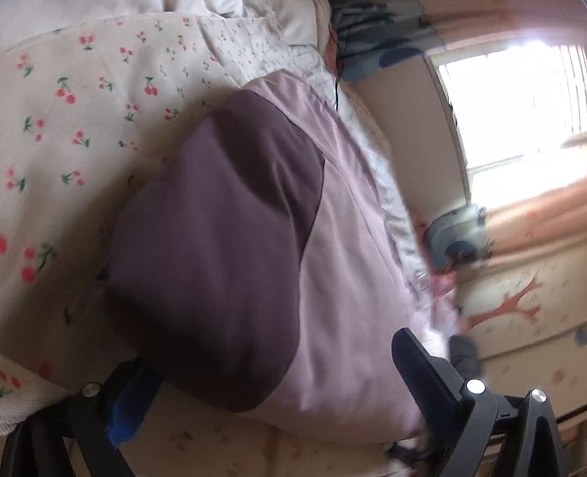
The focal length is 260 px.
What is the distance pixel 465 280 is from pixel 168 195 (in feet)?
7.312

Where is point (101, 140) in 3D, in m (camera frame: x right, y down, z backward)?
(-0.099, -0.054, -0.105)

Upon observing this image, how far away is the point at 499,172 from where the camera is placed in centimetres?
120.3

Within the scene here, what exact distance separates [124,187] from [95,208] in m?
0.023

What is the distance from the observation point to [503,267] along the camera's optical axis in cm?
157.9

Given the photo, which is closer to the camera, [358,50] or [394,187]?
[358,50]

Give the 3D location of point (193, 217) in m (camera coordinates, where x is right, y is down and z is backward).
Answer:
(-0.036, -0.008, -0.092)

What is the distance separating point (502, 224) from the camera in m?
1.236

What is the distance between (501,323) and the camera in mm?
1404

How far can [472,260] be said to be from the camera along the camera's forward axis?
1493 millimetres

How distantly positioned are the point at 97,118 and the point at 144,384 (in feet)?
0.441

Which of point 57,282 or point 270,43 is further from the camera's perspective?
point 270,43

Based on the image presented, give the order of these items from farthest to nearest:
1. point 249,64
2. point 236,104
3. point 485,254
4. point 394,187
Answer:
point 485,254
point 394,187
point 249,64
point 236,104

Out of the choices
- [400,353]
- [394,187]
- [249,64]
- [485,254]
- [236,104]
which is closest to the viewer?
[400,353]

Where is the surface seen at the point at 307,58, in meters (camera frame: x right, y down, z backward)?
(0.046, -0.511, -0.626)

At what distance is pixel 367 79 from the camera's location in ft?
3.200

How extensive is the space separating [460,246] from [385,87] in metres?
1.022

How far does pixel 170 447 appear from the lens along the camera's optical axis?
8.9 cm

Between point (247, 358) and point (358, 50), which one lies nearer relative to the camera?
point (247, 358)

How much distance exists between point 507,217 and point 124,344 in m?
1.770

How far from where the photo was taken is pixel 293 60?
1.838 ft

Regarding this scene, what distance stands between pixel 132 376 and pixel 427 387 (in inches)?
4.00

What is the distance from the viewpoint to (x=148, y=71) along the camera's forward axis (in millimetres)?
144
